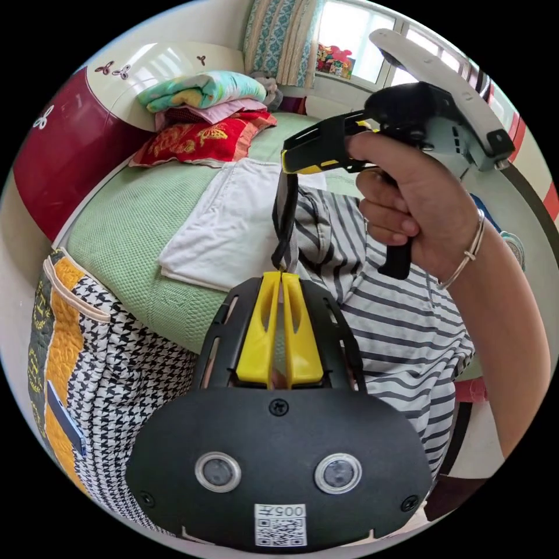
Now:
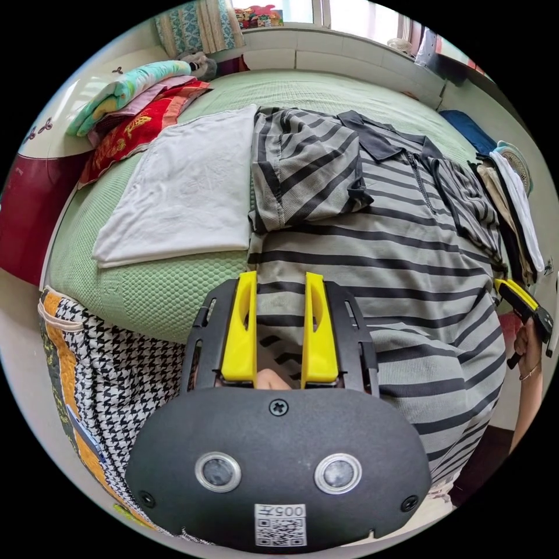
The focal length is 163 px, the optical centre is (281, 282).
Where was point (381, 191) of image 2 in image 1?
[400, 286]
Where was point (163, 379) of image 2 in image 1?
[165, 388]
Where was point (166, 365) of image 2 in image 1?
[173, 375]
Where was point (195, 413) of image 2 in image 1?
on the gripper
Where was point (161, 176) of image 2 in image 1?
[244, 214]
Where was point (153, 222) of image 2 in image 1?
[237, 258]
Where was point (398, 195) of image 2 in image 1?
[409, 290]
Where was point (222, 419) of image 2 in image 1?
on the gripper
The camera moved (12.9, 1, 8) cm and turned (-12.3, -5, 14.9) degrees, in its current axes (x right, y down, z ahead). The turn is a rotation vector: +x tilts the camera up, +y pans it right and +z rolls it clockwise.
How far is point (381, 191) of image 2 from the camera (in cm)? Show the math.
Match in image 1: (400, 286)
Lens distortion: too large to triangulate
Depth ≈ 19.8 cm
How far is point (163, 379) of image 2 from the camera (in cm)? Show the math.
Match in image 1: (165, 388)
Lens distortion: too large to triangulate
Depth ≈ 36.9 cm
